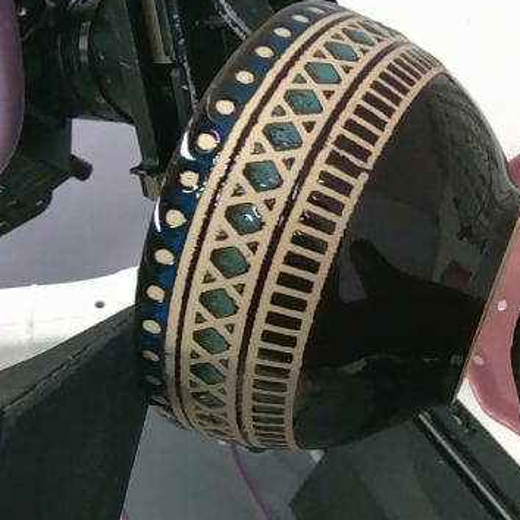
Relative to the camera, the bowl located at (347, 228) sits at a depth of 11.3 cm.
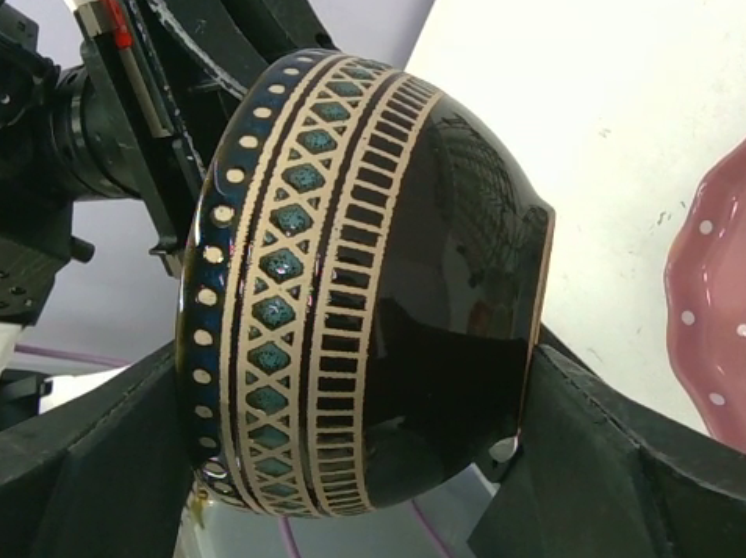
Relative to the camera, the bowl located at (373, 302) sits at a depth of 12.0 cm.
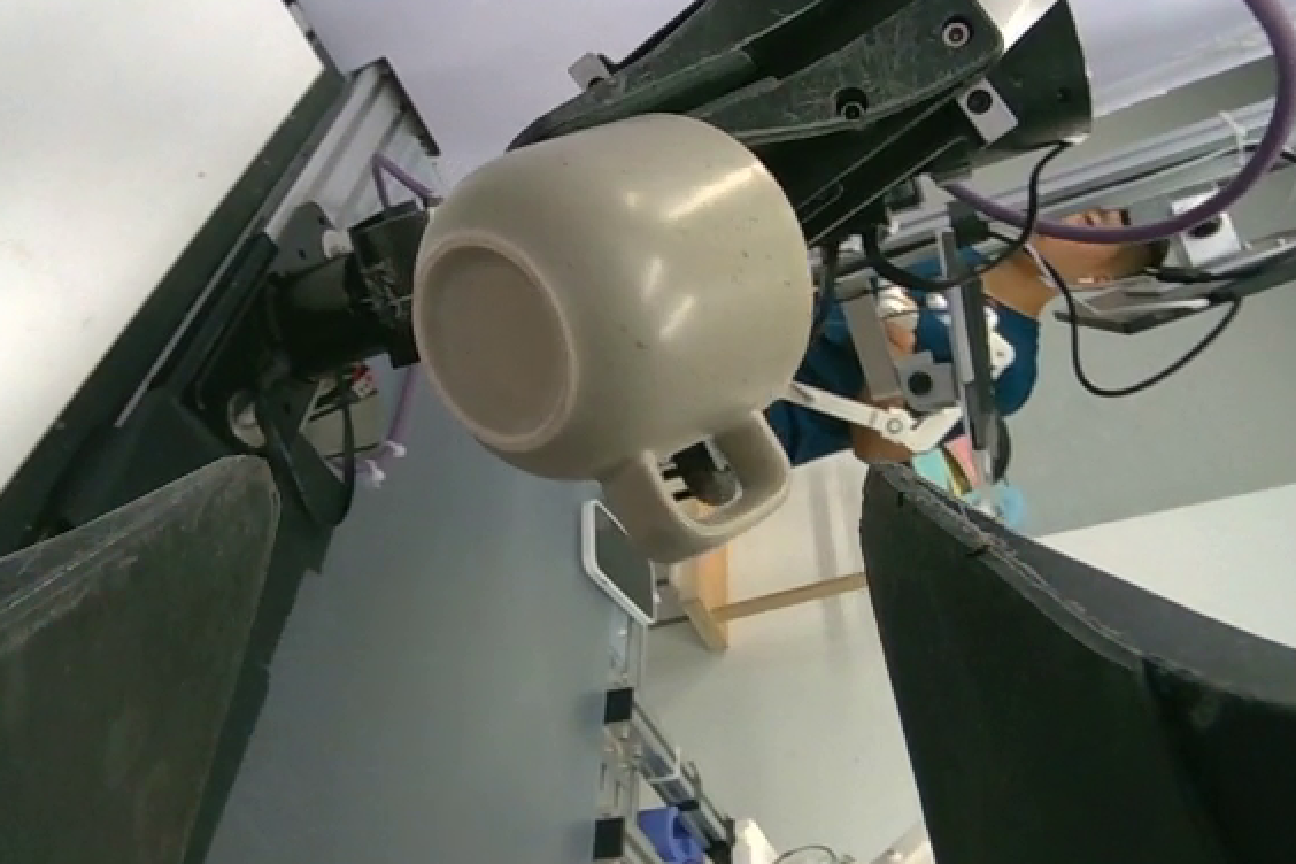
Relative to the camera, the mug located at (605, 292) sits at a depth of 15.5 cm.
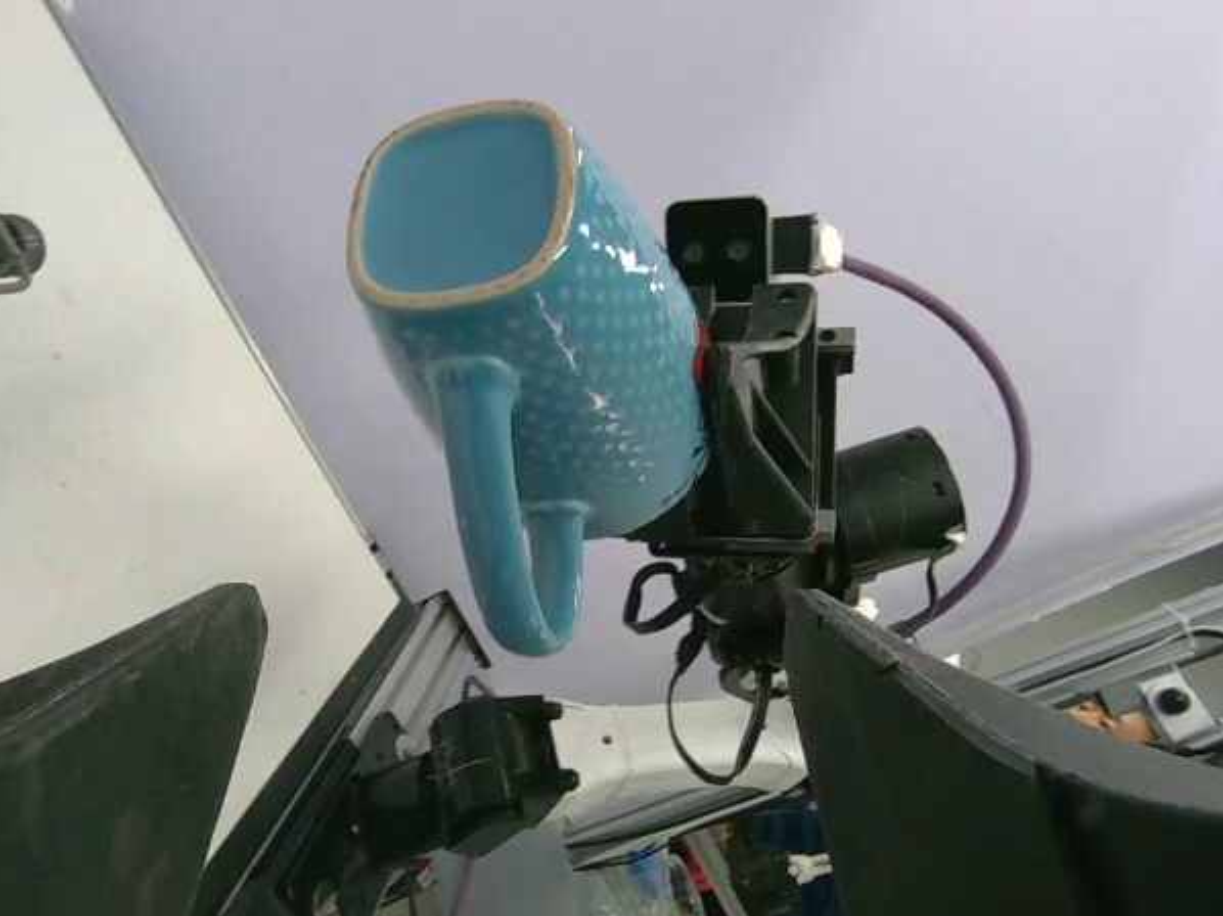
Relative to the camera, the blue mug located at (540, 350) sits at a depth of 17.9 cm.
